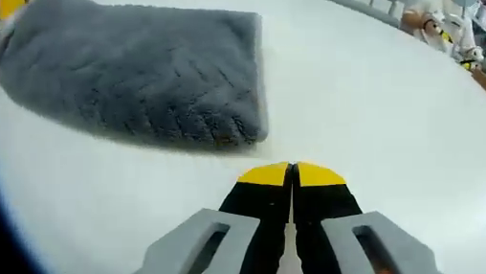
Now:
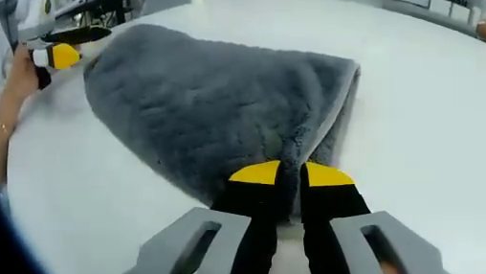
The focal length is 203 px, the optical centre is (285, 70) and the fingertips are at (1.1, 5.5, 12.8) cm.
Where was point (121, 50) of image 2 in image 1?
[35, 20]
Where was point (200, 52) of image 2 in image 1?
[110, 15]
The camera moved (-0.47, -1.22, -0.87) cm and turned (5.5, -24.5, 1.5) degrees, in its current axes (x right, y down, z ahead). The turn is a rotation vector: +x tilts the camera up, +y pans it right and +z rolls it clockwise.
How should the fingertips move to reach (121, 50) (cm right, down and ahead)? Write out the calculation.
In image 1: (35, 20)
Lens distortion: too large to triangulate
Depth by eye ≈ 19.6 cm
Right of the camera ≈ -21.0 cm
Down from the camera ≈ -2.6 cm
Offset = (right, down, depth) − fingertips = (-21.0, -2.6, 19.6) − (1.1, 5.5, 12.8) = (-22.1, -8.1, 6.8) cm
Would the fingertips close on that exact spot? no
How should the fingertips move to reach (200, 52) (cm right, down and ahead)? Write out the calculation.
In image 1: (110, 15)
Lens distortion: too large to triangulate
Depth by eye ≈ 21.9 cm
Right of the camera ≈ -9.8 cm
Down from the camera ≈ -2.1 cm
Offset = (right, down, depth) − fingertips = (-9.8, -2.1, 21.9) − (1.1, 5.5, 12.8) = (-10.9, -7.6, 9.1) cm
Would the fingertips close on that exact spot? no
